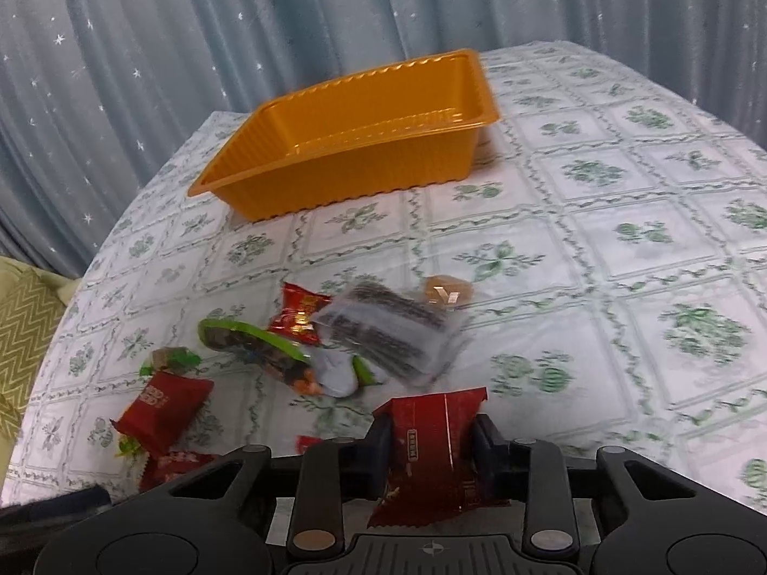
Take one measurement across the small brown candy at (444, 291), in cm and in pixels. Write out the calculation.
Actual size ≈ 2.7 cm
Edges: (422, 290), (473, 293)
Size in pixels = √((473 - 422)² + (293 - 290)²) = 51 px
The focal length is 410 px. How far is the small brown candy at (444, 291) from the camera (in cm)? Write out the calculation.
Depth = focal length · actual size / size in pixels = 410 · 2.7 / 51 = 21.7 cm
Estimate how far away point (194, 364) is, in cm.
24.7
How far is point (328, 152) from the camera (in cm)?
27.4
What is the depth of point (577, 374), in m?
0.185
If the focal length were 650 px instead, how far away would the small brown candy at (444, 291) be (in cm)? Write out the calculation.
Depth = focal length · actual size / size in pixels = 650 · 2.7 / 51 = 34.4 cm
